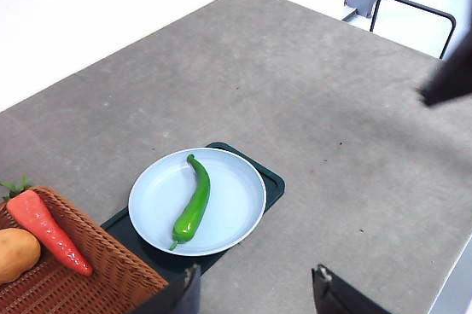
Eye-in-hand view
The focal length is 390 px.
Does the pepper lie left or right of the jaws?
left
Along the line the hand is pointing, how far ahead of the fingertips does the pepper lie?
around 16.4 in
